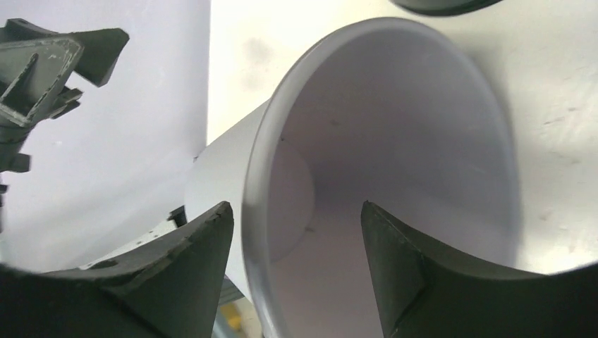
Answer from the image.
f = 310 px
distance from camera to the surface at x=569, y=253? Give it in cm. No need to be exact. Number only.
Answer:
24
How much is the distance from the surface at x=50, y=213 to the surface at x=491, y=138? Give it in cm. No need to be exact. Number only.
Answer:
89
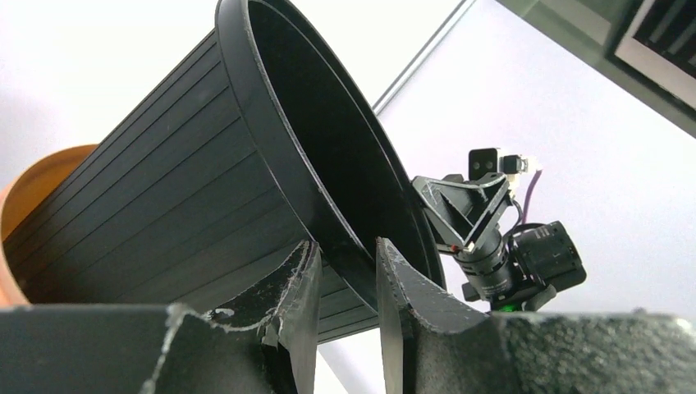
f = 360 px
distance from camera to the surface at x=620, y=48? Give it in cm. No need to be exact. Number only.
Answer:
214
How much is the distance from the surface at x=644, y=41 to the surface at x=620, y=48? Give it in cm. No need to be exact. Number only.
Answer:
12
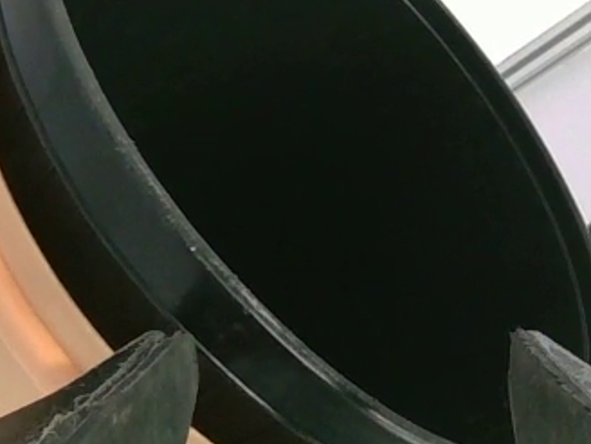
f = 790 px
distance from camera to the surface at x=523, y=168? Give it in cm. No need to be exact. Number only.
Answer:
32
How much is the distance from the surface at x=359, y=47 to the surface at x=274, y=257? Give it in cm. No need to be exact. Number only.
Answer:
10
